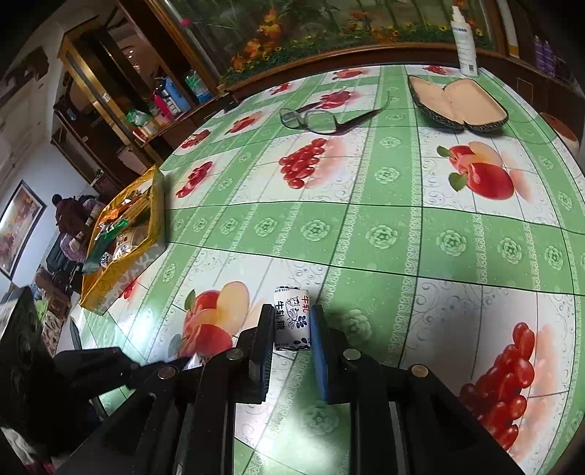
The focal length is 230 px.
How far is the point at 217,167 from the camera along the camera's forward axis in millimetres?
334

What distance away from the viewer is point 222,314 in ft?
0.555

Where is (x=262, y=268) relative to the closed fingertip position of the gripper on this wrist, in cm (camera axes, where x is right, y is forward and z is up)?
(-2.2, 4.9, 2.4)

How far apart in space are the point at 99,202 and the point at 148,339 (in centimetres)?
366.5

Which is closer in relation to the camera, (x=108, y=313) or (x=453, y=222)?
(x=453, y=222)

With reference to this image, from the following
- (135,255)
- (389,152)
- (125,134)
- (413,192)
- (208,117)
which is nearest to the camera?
(413,192)

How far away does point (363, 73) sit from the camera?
37.0cm

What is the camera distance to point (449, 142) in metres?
0.170

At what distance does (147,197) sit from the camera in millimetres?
338

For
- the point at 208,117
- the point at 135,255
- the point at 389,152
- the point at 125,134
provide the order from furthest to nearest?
the point at 125,134
the point at 208,117
the point at 135,255
the point at 389,152

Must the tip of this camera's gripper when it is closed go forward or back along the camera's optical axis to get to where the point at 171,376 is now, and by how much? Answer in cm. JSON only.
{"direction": "back", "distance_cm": 6.6}

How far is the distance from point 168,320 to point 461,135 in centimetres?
36.7

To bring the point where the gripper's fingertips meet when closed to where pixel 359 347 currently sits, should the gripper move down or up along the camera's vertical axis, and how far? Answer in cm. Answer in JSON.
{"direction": "down", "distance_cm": 1.8}

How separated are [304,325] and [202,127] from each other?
67.4 centimetres

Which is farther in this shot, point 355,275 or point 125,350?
point 125,350

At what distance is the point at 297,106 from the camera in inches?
14.38

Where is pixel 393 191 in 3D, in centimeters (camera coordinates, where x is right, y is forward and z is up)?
(8.7, 16.7, 5.1)

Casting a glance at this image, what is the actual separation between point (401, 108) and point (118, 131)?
264.9cm

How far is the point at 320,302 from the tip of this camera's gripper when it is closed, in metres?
0.024

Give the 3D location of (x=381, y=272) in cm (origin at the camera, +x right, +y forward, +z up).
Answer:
(6.0, 13.7, -1.3)

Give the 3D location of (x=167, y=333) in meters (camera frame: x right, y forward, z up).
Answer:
(-0.116, 0.182, -0.078)

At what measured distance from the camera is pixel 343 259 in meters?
0.153

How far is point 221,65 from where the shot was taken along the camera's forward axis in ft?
3.526

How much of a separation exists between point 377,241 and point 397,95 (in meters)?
0.289

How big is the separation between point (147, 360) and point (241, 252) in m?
0.149

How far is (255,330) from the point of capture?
100mm

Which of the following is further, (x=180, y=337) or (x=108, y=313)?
(x=108, y=313)
